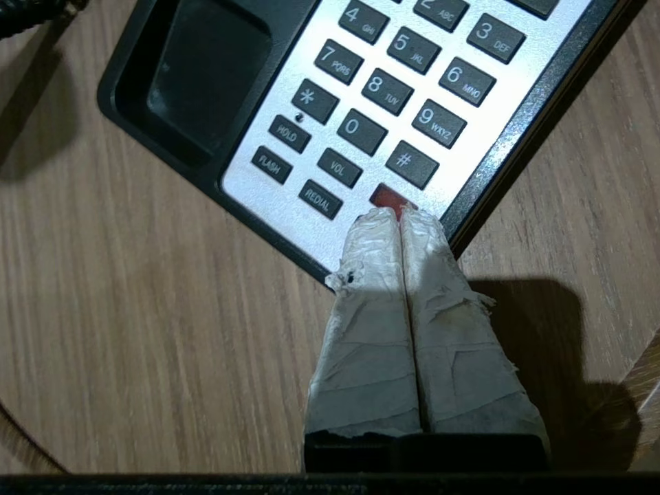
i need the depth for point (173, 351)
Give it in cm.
About 20.5 centimeters from the camera.

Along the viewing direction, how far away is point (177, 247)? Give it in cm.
20.8 centimeters or so.

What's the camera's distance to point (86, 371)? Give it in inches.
Somewhere near 8.6 inches.

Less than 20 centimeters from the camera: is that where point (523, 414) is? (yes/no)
yes

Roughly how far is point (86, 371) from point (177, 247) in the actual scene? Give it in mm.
That's roughly 76 millimeters.

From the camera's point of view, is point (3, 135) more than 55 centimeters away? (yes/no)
no

